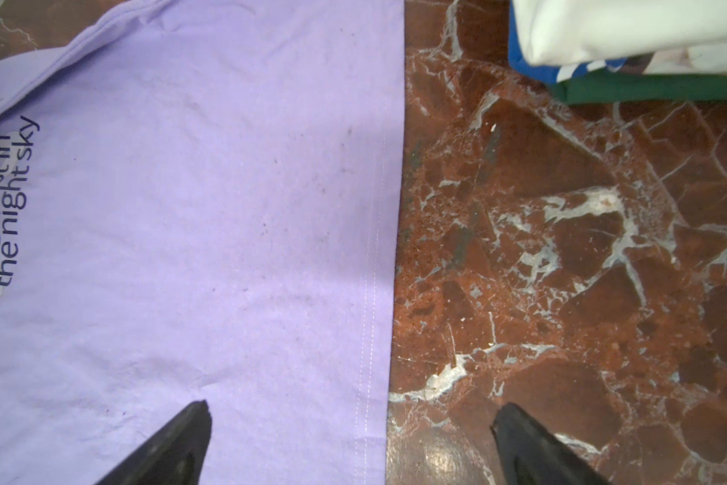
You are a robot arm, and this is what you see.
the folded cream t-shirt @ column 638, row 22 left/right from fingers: right: 5 in
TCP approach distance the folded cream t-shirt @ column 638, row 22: 3 in
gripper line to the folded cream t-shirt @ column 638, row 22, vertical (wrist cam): up: 4 in
